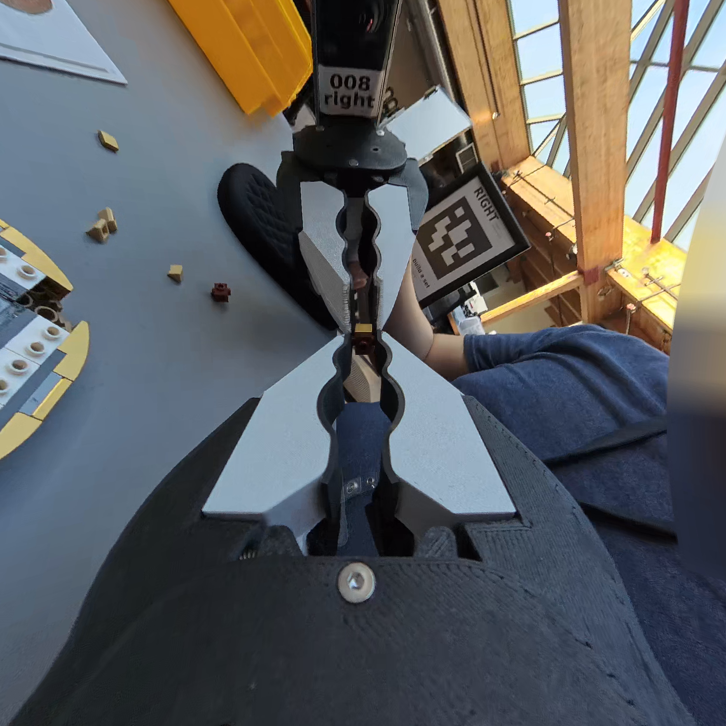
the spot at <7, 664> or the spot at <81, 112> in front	the spot at <7, 664>
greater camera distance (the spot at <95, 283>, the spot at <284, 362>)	the spot at <284, 362>
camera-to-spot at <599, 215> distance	175.5 inches
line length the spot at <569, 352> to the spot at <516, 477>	13.2 inches
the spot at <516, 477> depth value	2.8 inches
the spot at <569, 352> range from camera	13.5 inches
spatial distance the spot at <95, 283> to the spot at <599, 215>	234.2 inches
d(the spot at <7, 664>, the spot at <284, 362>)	7.7 inches
